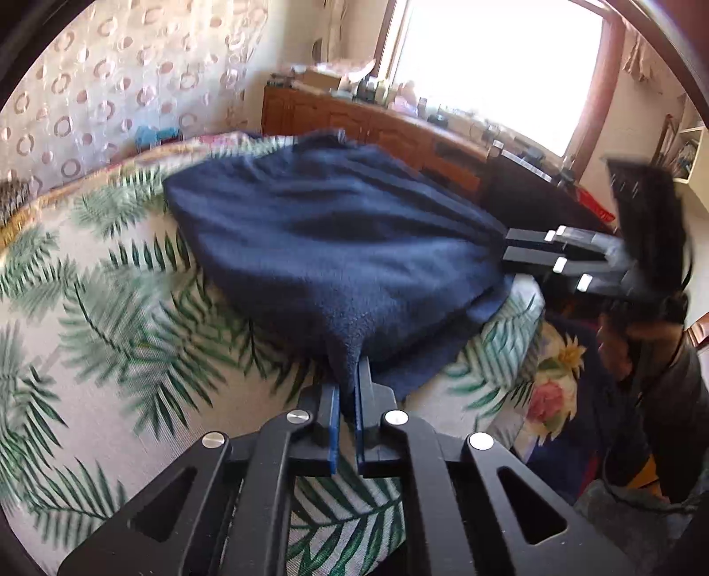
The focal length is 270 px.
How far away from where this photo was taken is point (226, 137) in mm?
1097

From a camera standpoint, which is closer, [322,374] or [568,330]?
[322,374]

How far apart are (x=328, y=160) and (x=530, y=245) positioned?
9.15 inches

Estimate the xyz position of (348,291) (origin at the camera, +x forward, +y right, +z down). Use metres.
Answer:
(0.150, 0.001, -0.004)

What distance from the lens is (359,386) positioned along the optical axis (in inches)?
4.06

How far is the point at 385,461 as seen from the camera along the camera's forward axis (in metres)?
0.07

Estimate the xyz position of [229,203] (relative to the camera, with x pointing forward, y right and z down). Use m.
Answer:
(0.226, -0.109, -0.088)

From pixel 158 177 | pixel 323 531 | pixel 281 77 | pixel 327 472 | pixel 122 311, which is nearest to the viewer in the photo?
pixel 327 472

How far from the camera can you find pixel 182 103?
1.22m

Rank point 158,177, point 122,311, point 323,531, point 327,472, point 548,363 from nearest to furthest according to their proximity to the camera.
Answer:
point 327,472 → point 323,531 → point 122,311 → point 158,177 → point 548,363

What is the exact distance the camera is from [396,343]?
0.15 meters

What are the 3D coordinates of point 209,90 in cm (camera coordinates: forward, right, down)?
(128.6, -93.9, -143.0)

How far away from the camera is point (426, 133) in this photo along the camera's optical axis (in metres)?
1.10

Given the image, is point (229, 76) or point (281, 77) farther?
point (281, 77)

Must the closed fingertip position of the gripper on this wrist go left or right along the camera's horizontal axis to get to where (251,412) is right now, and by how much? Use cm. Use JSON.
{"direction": "left", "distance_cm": 5.0}

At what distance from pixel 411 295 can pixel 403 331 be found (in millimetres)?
24

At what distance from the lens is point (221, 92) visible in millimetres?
1356

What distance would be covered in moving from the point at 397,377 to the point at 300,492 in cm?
8.7

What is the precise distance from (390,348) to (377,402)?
2.49 inches

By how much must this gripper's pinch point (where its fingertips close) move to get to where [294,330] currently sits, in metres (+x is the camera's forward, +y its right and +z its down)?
(0.015, -0.028, -0.018)

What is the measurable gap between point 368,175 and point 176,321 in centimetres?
23.2

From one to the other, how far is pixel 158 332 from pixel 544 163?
153.1 centimetres

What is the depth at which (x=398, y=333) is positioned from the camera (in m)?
0.15

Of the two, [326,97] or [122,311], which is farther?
[326,97]

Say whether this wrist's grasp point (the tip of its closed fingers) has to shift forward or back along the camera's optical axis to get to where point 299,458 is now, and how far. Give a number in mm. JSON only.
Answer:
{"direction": "back", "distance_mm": 63}

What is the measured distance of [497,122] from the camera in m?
1.15

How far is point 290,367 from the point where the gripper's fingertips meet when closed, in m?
0.04
